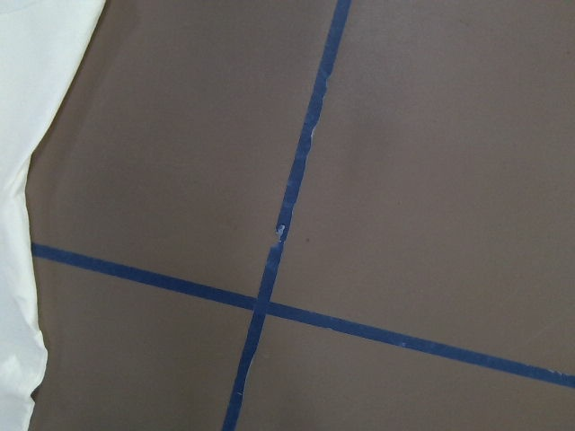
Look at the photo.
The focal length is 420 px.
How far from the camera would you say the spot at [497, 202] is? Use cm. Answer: Approximately 31.9 cm
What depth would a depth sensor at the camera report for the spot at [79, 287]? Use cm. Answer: Approximately 31.0 cm
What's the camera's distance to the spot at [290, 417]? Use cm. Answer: Approximately 32.0 cm
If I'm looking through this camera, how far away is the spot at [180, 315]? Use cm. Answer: Approximately 31.3 cm
